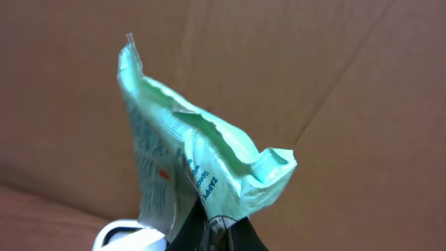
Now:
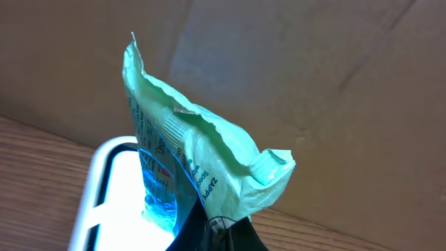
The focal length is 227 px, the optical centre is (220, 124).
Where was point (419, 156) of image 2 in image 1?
[348, 220]
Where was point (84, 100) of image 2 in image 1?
[93, 184]
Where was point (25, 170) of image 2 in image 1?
[49, 242]
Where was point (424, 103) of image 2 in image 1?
[335, 185]
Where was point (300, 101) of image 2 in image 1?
hidden
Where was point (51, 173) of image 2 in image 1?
[68, 242]
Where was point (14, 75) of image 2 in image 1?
[45, 168]
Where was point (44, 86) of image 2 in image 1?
[65, 175]
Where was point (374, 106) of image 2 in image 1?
[301, 187]
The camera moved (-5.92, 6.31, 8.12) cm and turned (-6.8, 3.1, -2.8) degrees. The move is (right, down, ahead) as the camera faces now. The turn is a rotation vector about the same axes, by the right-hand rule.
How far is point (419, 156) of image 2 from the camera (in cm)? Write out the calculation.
Match in image 1: (348, 220)
Lens distortion: small
Without the rotation = (348, 220) rotated by (6.8, -3.1, 2.8) degrees = (324, 193)
Shift in x = 324 − 419 = -95 px
Pixels from centre = 324 − 220 = 104 px
Depth = (focal length × move right − pixels from centre × move ahead) / shift = (227 × (-5.92) − 104 × 8.12) / (-95) = (-1343.84 − 844.48) / (-95) = -2188.32 / (-95) = 23.0 cm
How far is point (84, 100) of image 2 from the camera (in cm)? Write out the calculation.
Match in image 1: (93, 184)
Lens distortion: small
Without the rotation = (93, 184) rotated by (6.8, -3.1, 2.8) degrees = (77, 151)
Shift in y = 151 − 100 = 51 px
Pixels from centre = 151 − 124 = 27 px
Depth = (focal length × move down − pixels from centre × move ahead) / shift = (227 × 6.31 − 27 × 8.12) / 51 = (1432.37 − 219.24) / 51 = 1213.13 / 51 = 23.8 cm
